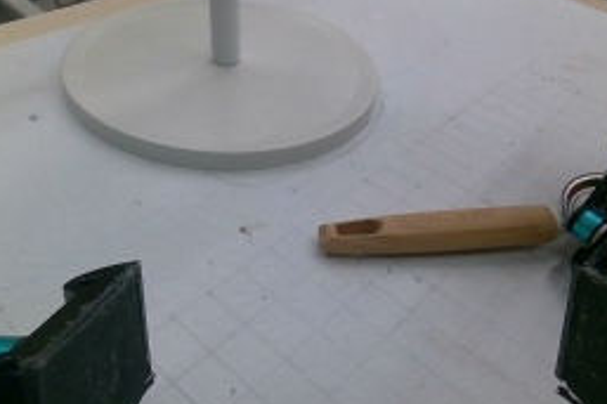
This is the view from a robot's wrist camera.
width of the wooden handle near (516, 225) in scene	20 millimetres
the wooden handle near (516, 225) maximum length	122 millimetres
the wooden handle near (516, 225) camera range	254 millimetres
